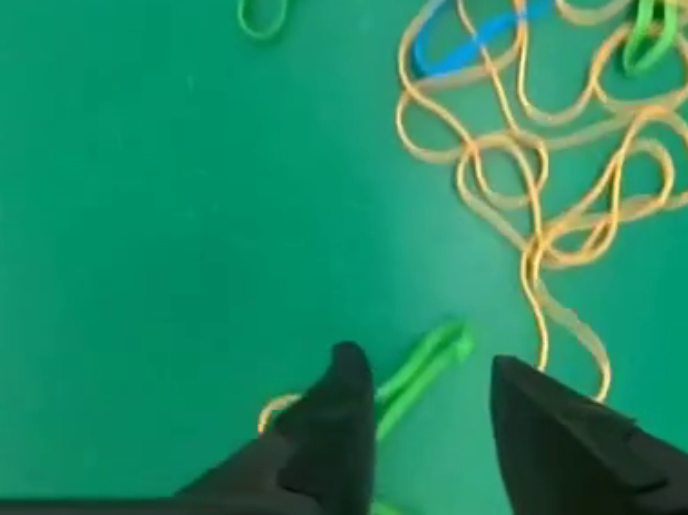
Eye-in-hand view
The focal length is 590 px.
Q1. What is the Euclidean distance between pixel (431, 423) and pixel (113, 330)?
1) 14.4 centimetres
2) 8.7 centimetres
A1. 1

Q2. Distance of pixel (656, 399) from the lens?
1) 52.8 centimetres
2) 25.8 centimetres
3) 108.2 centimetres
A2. 2

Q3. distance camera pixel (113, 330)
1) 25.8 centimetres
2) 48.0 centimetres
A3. 1

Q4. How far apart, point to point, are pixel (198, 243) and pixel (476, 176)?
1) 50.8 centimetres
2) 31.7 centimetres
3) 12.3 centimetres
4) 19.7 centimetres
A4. 3

